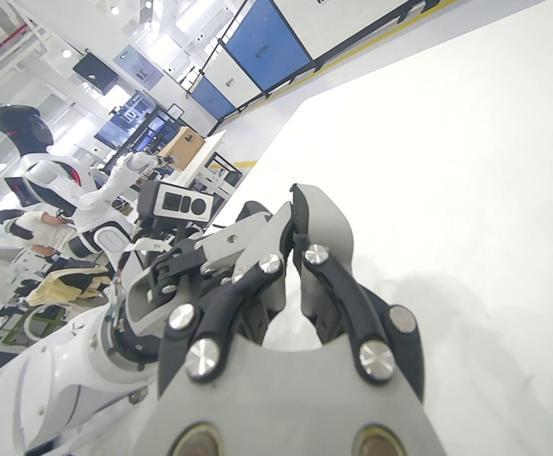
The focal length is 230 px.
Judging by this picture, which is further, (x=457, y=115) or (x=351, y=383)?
(x=457, y=115)

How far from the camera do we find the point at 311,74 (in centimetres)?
268.4

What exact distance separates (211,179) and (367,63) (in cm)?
177.3

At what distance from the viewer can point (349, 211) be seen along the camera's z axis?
0.907 feet

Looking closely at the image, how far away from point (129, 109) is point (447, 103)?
189.85 inches

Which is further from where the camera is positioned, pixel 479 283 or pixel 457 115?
pixel 457 115

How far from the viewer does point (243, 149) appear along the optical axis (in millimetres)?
3093

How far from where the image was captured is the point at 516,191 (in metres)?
0.150

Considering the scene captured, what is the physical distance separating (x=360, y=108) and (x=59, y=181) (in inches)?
52.38

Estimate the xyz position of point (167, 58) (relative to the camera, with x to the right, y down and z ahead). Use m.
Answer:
(-2.066, -3.304, 4.302)

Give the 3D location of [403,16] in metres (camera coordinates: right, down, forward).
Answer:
(1.179, -1.976, 1.684)

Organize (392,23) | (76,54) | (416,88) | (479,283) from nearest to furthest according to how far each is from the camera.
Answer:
(479,283), (416,88), (392,23), (76,54)

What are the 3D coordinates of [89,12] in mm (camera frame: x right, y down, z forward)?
(-2531, -2963, 3110)

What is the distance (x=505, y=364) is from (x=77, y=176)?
155.5 cm

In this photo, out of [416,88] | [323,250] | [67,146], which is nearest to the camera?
[323,250]

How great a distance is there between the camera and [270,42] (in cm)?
266.6

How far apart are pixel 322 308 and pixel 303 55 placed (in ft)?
11.132

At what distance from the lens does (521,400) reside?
115 millimetres

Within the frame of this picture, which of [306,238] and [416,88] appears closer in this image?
[306,238]

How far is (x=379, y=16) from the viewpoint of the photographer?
178.1 cm

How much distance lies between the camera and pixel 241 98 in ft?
13.196

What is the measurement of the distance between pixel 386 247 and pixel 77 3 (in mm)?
4949

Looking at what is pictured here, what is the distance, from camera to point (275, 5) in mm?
2227
